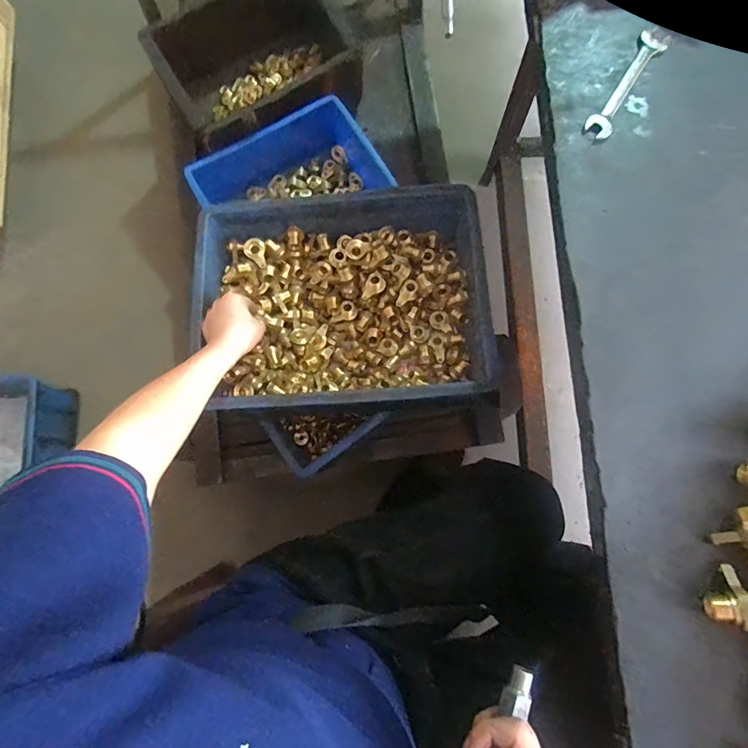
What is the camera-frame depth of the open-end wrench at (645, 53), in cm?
45.6
